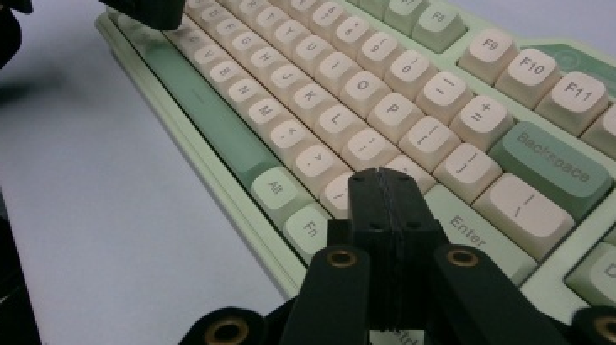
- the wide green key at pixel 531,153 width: 2 centimeters
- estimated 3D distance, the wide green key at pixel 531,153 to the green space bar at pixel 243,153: 11 centimeters
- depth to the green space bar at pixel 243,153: 15 centimeters
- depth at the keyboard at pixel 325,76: 17 centimeters
